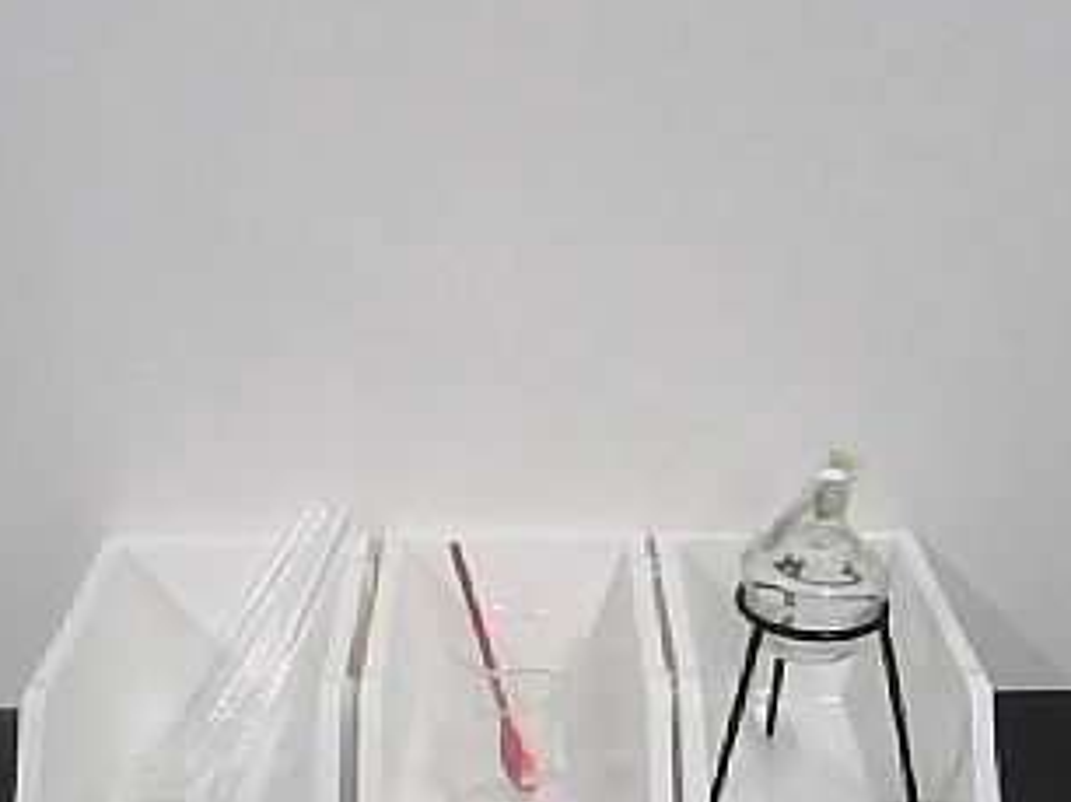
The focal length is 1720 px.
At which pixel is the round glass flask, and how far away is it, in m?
(817, 583), 0.915 m
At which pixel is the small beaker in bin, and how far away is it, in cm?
(474, 765), 97.0 cm
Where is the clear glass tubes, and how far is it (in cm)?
(327, 551), 98.9 cm
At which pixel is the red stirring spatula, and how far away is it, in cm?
(519, 751), 95.9 cm
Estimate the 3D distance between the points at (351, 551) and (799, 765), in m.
0.285
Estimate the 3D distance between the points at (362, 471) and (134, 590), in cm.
14.9
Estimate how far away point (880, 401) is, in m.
0.988
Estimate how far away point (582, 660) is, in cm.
102.1
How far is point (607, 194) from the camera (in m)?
0.937
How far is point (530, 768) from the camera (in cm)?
95.7
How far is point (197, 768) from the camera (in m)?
0.971
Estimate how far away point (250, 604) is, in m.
1.005
